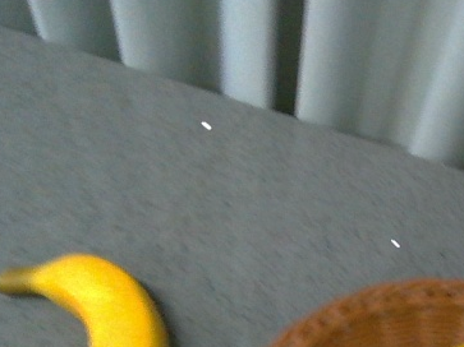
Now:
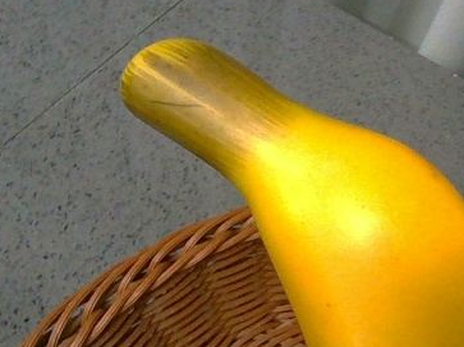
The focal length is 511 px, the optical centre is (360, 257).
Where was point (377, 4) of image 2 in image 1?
[369, 122]
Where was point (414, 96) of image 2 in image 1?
[416, 189]
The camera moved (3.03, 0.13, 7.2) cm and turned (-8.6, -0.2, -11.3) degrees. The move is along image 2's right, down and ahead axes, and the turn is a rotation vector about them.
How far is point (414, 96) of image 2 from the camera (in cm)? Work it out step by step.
In image 1: (416, 189)
Lens distortion: small
With the camera's turn undone = (416, 189) rotated by (8.6, 0.2, 11.3) degrees = (440, 122)
Parallax in x = 440 − 414 = 26 px
Pixels from centre = 440 − 360 = 80 px
Depth = (focal length × move right − pixels from centre × move ahead) ÷ parallax = (511 × 3.03 − 80 × 7.2) ÷ 26 = (1548.33 − 576) ÷ 26 = 972.33 ÷ 26 = 37.4 cm
